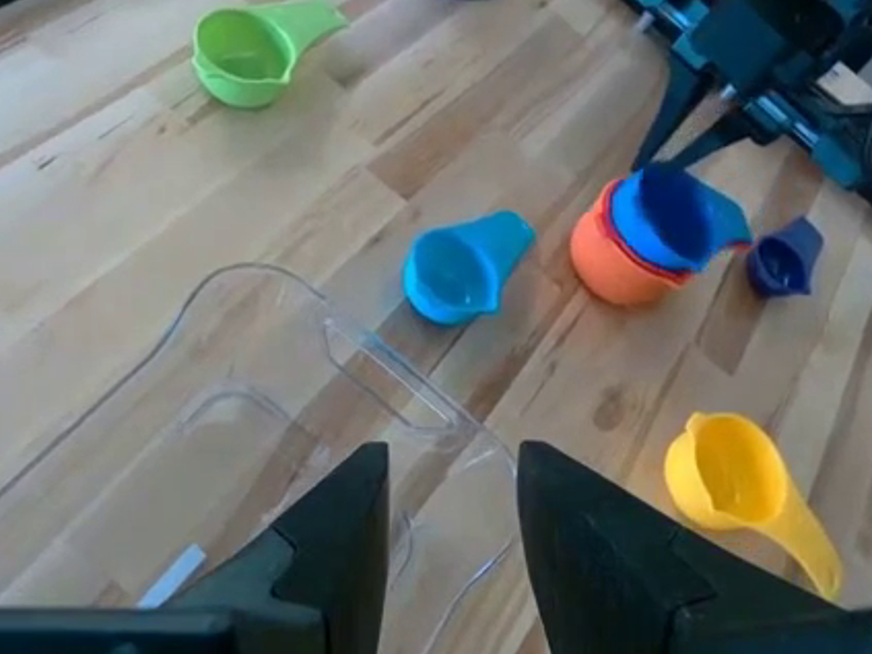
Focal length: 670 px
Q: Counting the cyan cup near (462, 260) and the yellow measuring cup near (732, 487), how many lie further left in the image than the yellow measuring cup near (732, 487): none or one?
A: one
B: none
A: A
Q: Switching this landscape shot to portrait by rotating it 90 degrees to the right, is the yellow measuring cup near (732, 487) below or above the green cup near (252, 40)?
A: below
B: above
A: A
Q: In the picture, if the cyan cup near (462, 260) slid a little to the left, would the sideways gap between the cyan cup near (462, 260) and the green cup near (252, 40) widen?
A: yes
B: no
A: B
